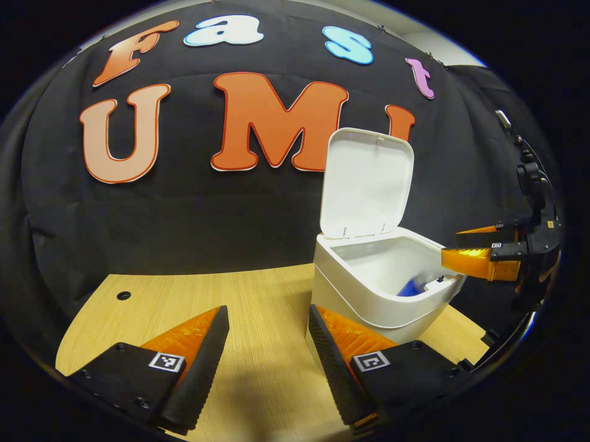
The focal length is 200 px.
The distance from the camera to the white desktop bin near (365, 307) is 180 mm.
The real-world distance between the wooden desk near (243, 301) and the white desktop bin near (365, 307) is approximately 433 mm.
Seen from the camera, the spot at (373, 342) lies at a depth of 87 mm.
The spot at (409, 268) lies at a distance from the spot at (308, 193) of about 364 mm.
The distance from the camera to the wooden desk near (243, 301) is 513 mm.
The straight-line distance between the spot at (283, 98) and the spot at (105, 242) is 733 mm.
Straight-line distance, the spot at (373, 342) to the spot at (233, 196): 494 mm.
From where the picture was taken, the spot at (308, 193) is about 577 mm away.
